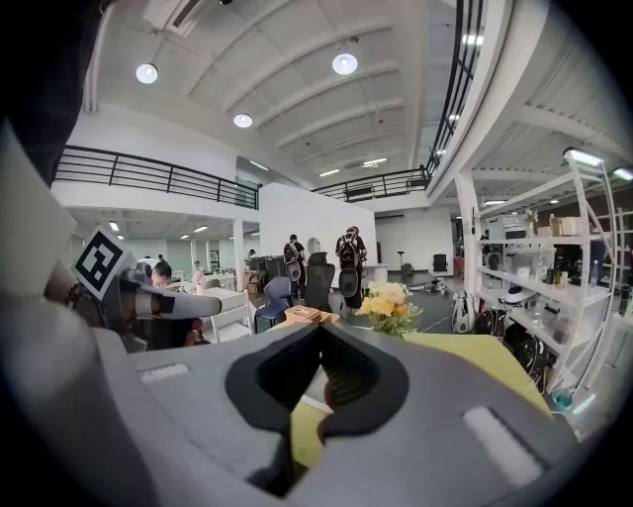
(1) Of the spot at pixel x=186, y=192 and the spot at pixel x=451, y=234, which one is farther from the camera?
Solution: The spot at pixel x=451, y=234, it's more distant.
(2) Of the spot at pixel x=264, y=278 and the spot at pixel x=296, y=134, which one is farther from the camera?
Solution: The spot at pixel x=296, y=134, it's more distant.
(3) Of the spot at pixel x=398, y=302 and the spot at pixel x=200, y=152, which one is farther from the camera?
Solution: The spot at pixel x=200, y=152, it's more distant.
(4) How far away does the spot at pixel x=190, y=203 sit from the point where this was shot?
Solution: The camera is 3.09 metres from the spot at pixel x=190, y=203.
